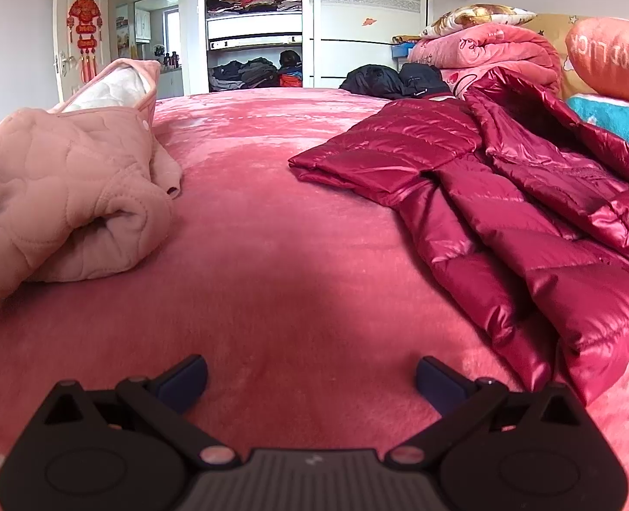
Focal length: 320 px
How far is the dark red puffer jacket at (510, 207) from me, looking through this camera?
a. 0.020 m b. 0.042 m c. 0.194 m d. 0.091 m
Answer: c.
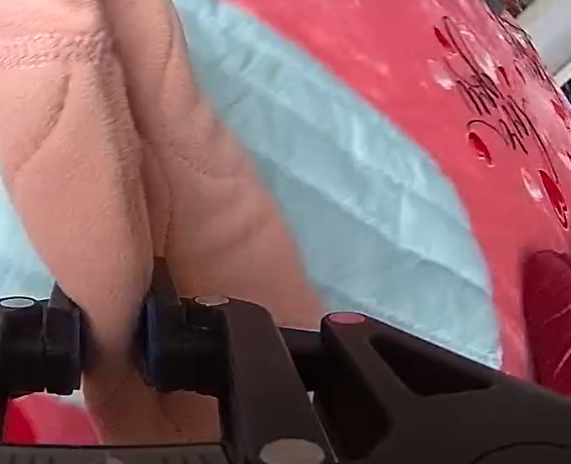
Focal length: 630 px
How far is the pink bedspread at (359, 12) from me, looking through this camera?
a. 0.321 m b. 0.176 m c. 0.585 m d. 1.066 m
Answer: c.
